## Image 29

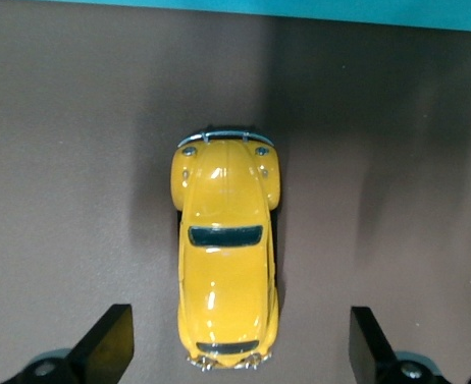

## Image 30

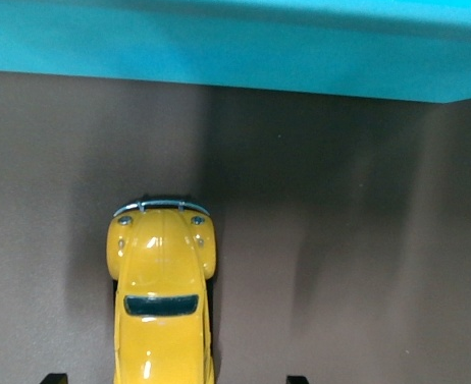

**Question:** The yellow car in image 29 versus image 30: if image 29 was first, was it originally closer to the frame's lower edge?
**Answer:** no

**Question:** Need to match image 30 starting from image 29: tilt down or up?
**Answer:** up

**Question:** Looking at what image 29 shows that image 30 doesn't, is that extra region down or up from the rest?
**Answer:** down

